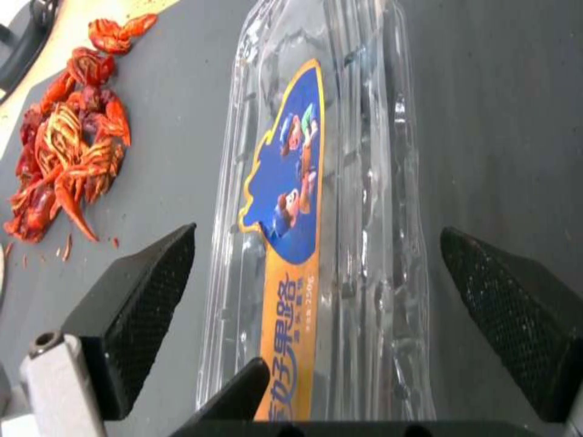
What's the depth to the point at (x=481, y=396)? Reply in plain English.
The camera is 11.8 cm from the point at (x=481, y=396).
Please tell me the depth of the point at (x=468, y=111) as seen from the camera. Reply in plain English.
Estimated at 15.1 cm.
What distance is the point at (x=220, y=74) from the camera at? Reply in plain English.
It's 25.6 cm away.
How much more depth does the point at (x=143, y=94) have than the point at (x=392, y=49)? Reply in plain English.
The point at (x=143, y=94) sits 13.1 cm further back.
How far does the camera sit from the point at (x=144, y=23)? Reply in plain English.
Depth: 34.4 cm.
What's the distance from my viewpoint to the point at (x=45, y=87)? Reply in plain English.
It's about 45.7 cm away.
